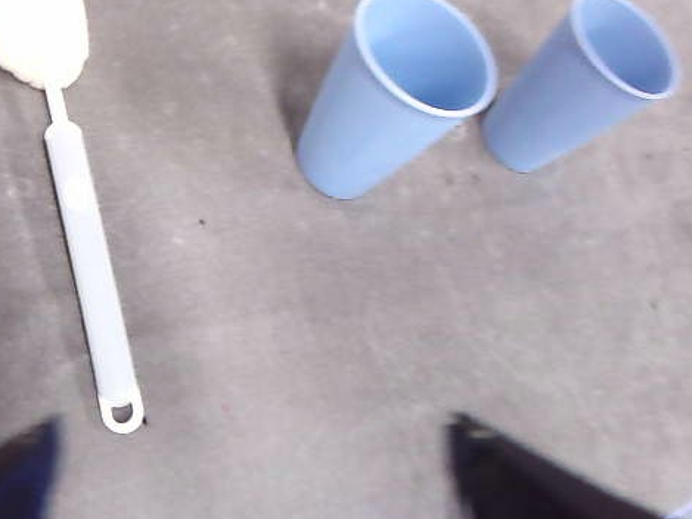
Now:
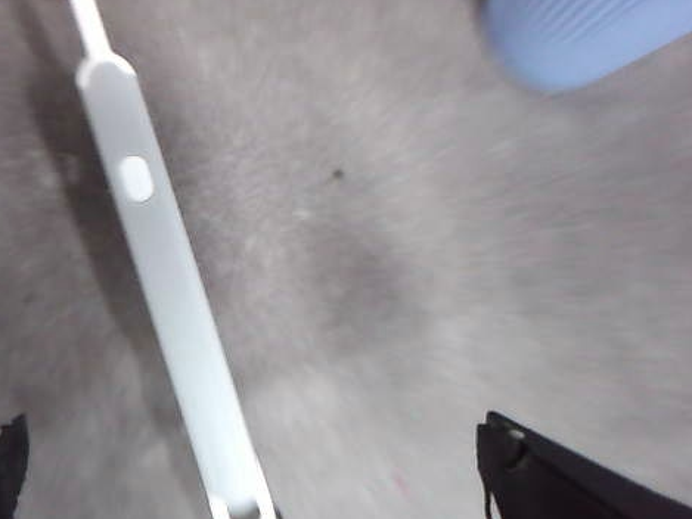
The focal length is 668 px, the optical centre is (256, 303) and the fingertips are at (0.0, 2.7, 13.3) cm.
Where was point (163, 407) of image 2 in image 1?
[73, 341]
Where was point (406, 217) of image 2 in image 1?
[242, 253]
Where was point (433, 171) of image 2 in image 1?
[260, 230]
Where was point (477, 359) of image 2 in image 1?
[280, 342]
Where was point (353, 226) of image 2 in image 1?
[209, 253]
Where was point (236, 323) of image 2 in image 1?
[128, 297]
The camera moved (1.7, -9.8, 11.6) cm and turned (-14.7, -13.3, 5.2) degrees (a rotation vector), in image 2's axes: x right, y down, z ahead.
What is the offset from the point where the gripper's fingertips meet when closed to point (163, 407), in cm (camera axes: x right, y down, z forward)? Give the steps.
Match in image 1: (73, 341)
Lens distortion: small
Corrected for the turn = (73, 341) rotated by (14.7, 13.3, -5.2) degrees = (228, 178)
Parallax in y = 178 − 407 = -229 px
Pixels from centre = 178 − 303 = -125 px
Depth = (focal length × move down − pixels from centre × move ahead) / parallax = (668 × (-9.8) − (-125) × 11.6) / (-229) = (-6546.4 − (-1450)) / (-229) = -5096.4 / (-229) = 22.3 cm
Right of the camera = (x − centre x) × depth / focal length = (163 − 256) × 22.3 / 668 = -3.1 cm
Down from the camera = (y − centre y) × depth / focal length = (407 − 303) × 22.3 / 668 = 3.5 cm
From the fingertips = (right, down, depth) − fingertips = (-3.1, 3.5, 22.3) − (0.0, 2.7, 13.3) = (-3.1, 0.8, 9.0) cm
If I closed now, would that point be between the fingertips? no
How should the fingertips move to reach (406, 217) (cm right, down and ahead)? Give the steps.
Match in image 1: (242, 253)
Lens distortion: small
Corrected for the turn = (242, 253) rotated by (14.7, 13.3, -5.2) degrees = (390, 64)
Parallax in y = 64 − 217 = -153 px
Pixels from centre = 64 − 303 = -239 px
Depth = (focal length × move down − pixels from centre × move ahead) / parallax = (668 × (-9.8) − (-239) × 11.6) / (-153) = (-6546.4 − (-2772.4)) / (-153) = -3774 / (-153) = 24.7 cm
Right of the camera = (x − centre x) × depth / focal length = (406 − 256) × 24.7 / 668 = 5.5 cm
Down from the camera = (y − centre y) × depth / focal length = (217 − 303) × 24.7 / 668 = -3.2 cm
From the fingertips = (right, down, depth) − fingertips = (5.5, -3.2, 24.7) − (0.0, 2.7, 13.3) = (5.5, -5.9, 11.4) cm
If I closed now, would that point be between the fingertips? no
